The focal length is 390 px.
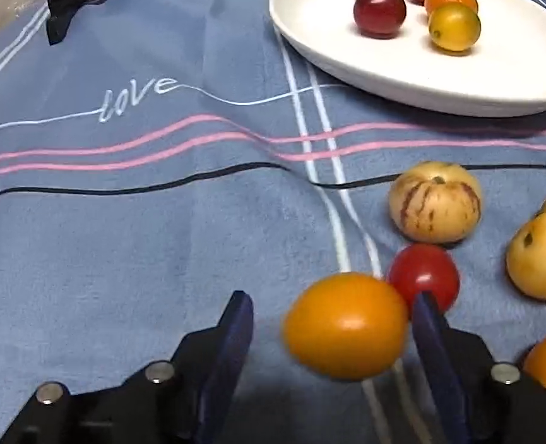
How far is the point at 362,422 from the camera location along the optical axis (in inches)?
4.68

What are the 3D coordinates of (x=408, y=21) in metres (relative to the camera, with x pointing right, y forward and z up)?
(0.110, 0.280, 0.169)

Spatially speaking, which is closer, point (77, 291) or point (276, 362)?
point (276, 362)

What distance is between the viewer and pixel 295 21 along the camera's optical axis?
0.260m

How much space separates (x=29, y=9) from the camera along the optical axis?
39.3 cm

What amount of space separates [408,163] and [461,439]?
0.484 feet

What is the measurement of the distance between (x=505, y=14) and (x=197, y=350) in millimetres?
370

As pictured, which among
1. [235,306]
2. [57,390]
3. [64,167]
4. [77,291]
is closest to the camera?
[57,390]

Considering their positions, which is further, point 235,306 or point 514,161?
point 514,161

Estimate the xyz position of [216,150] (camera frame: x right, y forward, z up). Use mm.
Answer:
(-29, 189, 35)

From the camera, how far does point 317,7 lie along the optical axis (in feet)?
0.932

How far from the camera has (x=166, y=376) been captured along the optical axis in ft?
0.263

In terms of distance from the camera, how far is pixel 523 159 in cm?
18.1

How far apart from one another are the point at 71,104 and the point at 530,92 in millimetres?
327

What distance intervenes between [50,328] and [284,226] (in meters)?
0.117

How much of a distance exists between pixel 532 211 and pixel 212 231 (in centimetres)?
15.8

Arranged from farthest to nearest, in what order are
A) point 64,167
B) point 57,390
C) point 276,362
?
1. point 64,167
2. point 276,362
3. point 57,390

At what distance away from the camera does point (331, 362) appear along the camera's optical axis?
0.386ft

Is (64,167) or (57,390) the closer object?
(57,390)

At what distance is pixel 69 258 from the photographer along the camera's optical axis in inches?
6.75

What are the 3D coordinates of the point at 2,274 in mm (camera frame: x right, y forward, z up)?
(-144, 167, -29)

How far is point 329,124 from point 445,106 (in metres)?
0.064

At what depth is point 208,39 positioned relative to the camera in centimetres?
27.6
